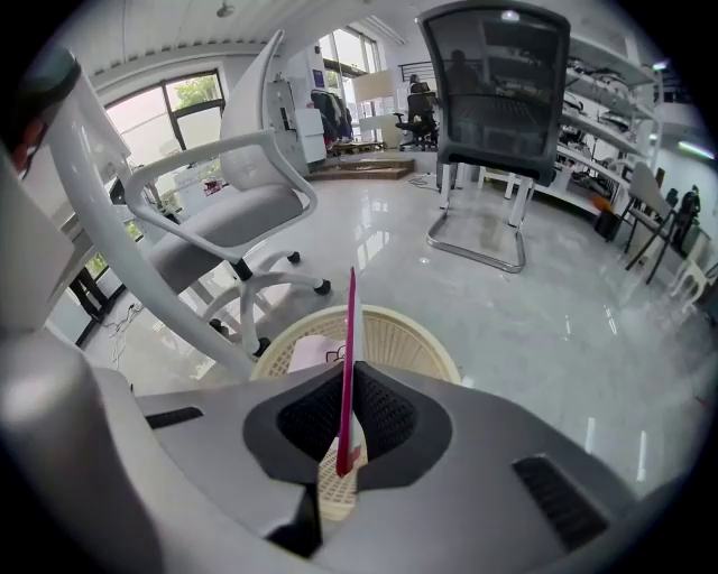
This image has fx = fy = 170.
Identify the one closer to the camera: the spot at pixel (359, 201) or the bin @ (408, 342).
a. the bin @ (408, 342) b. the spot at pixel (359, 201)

a.

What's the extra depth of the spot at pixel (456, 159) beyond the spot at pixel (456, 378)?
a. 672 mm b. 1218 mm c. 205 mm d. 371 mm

d.

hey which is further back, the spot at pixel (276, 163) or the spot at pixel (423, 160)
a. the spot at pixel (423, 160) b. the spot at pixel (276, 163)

a.

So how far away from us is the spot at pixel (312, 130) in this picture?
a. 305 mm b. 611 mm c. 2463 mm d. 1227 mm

c.

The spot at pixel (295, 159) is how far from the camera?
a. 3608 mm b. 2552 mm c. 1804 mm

b.

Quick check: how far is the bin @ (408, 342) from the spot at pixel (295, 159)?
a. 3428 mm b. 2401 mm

a.

